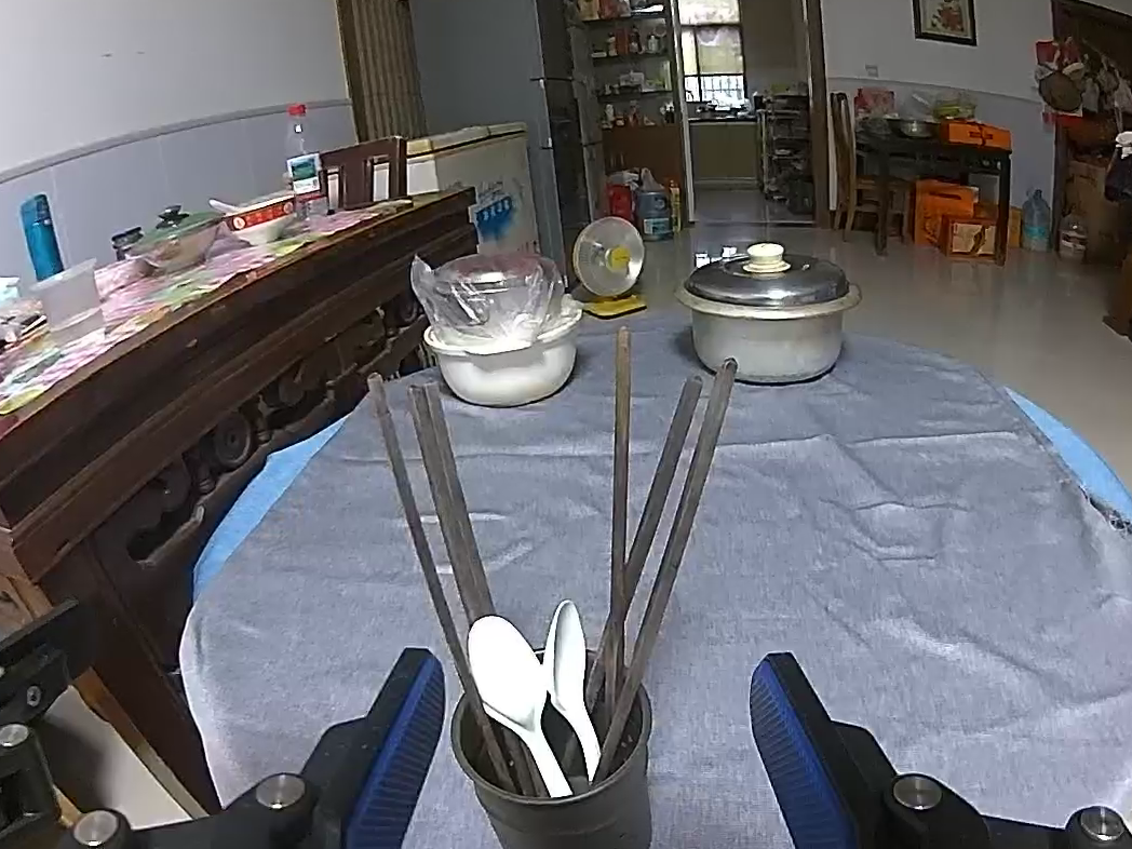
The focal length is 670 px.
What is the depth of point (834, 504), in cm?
52.5
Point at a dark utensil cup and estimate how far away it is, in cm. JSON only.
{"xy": [582, 844], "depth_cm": 24.6}
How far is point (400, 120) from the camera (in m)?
2.684
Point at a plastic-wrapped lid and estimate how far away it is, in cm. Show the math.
Pixel: (486, 298)
Endpoints: (419, 300), (562, 300)
Apparent size = 562 - 419 = 143 px
Physical size ~ 15.9 cm
Distance from the camera = focal length * physical size / apparent size = 670 * 15.9 / 143 = 74.5 cm
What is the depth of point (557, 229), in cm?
300.4
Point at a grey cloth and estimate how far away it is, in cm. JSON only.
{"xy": [889, 527], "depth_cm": 49.0}
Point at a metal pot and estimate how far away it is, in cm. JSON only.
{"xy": [769, 308], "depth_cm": 67.2}
